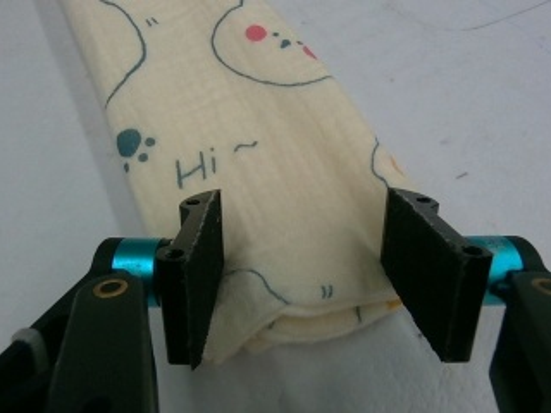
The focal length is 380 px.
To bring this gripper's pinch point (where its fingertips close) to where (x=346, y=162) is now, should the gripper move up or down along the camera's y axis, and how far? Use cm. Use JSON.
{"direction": "up", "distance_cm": 2.0}

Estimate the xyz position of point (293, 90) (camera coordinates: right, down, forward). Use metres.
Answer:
(0.006, -0.041, 0.134)

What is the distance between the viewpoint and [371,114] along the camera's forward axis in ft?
0.471

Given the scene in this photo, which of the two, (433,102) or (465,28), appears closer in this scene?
(433,102)

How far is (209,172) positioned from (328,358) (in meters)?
0.062

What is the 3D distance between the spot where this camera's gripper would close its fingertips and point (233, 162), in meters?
0.027

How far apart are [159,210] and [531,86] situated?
0.492 feet

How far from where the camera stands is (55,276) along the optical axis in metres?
0.112

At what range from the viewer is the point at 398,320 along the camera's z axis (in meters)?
0.095

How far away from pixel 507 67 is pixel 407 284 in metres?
0.125

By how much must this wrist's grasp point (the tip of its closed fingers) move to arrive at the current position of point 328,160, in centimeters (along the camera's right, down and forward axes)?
(1.1, -2.0, 0.4)

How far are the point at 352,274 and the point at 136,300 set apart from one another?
0.177 ft

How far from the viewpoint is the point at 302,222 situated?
0.101 metres

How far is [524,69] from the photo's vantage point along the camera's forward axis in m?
0.156

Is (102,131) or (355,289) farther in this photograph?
(102,131)

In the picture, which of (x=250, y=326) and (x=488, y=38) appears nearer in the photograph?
(x=250, y=326)

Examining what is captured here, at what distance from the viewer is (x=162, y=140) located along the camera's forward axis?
12.1 cm

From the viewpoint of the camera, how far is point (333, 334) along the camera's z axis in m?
0.091

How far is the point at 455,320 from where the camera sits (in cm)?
6.6

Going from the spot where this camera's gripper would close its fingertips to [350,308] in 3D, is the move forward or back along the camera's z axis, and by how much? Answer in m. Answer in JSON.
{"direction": "back", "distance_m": 0.021}

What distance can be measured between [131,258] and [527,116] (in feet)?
0.489

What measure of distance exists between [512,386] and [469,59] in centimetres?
14.0

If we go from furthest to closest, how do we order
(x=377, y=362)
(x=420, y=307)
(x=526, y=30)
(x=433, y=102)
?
(x=526, y=30), (x=433, y=102), (x=377, y=362), (x=420, y=307)

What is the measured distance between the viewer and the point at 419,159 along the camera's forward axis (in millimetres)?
133

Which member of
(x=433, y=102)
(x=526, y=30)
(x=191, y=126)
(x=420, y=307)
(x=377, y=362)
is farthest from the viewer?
(x=526, y=30)

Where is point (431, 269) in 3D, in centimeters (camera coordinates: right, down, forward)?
(3.0, 1.2, 7.3)

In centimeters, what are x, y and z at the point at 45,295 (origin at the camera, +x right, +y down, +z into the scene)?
(-6.9, 2.7, 10.9)
